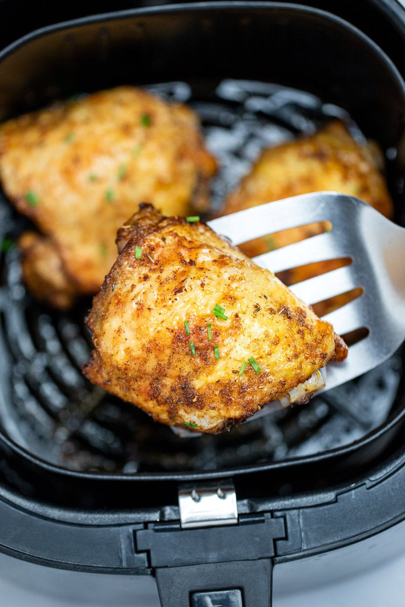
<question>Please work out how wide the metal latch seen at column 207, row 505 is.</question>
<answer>3.0 cm</answer>
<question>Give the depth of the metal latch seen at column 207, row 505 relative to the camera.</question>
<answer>44.0 cm</answer>
